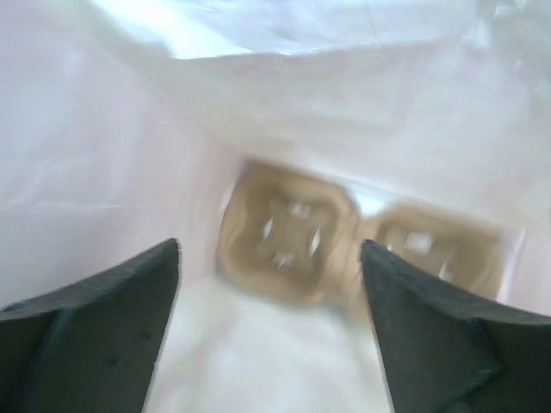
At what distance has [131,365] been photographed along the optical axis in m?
0.102

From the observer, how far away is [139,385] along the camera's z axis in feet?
0.355

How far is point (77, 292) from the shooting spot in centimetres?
8.7

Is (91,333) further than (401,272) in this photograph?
No

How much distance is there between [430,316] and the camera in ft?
0.262

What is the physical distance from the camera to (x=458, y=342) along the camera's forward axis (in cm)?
6.7

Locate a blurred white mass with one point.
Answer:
[259,353]

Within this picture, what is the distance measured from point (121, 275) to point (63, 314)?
0.092 feet

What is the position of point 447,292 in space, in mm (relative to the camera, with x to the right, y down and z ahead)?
(42, 23, 86)

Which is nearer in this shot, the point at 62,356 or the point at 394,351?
the point at 62,356

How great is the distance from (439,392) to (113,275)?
9.1 centimetres

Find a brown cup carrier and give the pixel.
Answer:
(288,233)

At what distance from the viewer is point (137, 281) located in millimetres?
106

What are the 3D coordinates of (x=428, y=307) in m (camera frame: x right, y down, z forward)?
(0.035, 0.025, 0.081)

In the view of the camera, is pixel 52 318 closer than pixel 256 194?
Yes

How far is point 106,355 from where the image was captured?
88mm

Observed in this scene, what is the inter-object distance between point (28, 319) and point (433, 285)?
9.4 centimetres

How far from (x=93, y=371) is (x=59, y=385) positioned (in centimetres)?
1.2

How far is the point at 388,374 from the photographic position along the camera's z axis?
11.2 cm
